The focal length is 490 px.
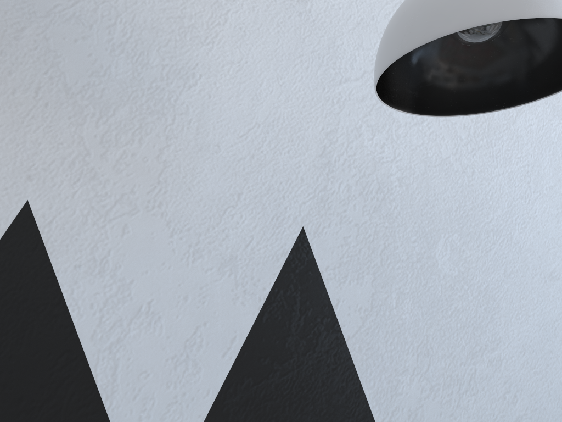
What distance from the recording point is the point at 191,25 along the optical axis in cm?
62

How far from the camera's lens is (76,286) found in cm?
53

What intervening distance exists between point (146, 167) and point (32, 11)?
22cm

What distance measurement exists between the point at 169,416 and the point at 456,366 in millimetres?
390

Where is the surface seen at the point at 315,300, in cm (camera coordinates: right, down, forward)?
(4, 11, 62)

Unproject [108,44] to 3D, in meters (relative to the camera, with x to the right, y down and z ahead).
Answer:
(-0.20, -0.20, 0.58)

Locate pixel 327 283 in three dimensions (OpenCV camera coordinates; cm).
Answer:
(6, 9, 63)

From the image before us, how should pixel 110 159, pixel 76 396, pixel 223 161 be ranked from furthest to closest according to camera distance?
pixel 223 161, pixel 110 159, pixel 76 396

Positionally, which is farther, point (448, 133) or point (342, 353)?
point (448, 133)

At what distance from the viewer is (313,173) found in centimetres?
64

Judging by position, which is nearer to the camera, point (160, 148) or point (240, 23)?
point (160, 148)

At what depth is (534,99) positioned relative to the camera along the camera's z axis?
510mm

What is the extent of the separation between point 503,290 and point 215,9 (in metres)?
0.57

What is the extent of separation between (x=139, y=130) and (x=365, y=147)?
302 millimetres

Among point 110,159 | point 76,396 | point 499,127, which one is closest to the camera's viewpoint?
point 76,396

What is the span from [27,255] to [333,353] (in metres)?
0.37

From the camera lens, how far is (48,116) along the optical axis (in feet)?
1.78

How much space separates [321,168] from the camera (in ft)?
2.12

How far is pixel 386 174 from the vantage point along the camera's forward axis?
0.68m

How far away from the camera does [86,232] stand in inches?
21.3

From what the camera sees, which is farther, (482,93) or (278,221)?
(278,221)

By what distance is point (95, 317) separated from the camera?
0.53 m

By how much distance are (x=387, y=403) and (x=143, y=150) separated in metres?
0.44
